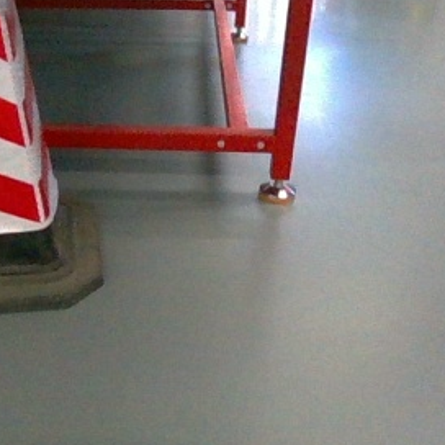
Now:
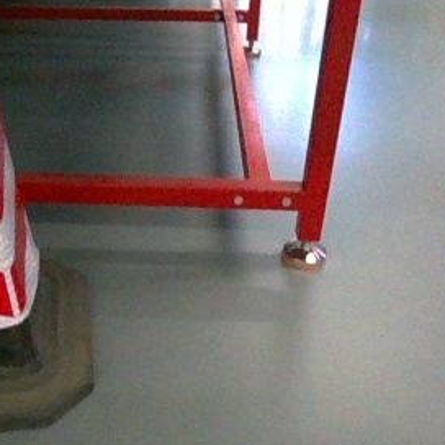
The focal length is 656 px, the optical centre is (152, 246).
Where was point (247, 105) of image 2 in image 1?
[233, 78]
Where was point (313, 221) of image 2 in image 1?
[283, 162]
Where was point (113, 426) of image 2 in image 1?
[120, 308]
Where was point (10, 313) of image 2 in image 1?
[37, 219]
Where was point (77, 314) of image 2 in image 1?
[89, 232]
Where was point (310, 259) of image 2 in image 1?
[281, 194]
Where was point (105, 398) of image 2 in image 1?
[113, 290]
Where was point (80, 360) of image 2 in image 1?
[93, 262]
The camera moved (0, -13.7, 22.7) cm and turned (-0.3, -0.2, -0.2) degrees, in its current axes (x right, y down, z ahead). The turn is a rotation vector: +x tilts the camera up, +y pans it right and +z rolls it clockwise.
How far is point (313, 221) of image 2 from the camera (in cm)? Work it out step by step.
In image 1: (283, 162)
Lens distortion: small
Without the rotation = (283, 162) rotated by (0.3, 0.2, 0.2) degrees = (286, 159)
Disparity in y = 159 - 221 = -62 px
Pixels from centre = 159 - 246 = -87 px
Depth = (focal length * move down - pixels from centre * move ahead) / disparity = (656 * (-13.7) - (-87) * 22.7) / (-62) = (-8987.2 - (-1974.9)) / (-62) = -7012.3 / (-62) = 113.1 cm
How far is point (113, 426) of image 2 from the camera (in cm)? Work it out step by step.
In image 1: (120, 308)
Lens distortion: small
Without the rotation = (120, 308) rotated by (0.3, 0.2, 0.2) degrees = (122, 304)
Disparity in y = 304 - 426 = -122 px
Pixels from centre = 304 - 246 = 58 px
Depth = (focal length * move down - pixels from centre * move ahead) / disparity = (656 * (-13.7) - 58 * 22.7) / (-122) = (-8987.2 - 1316.6) / (-122) = -10303.8 / (-122) = 84.5 cm
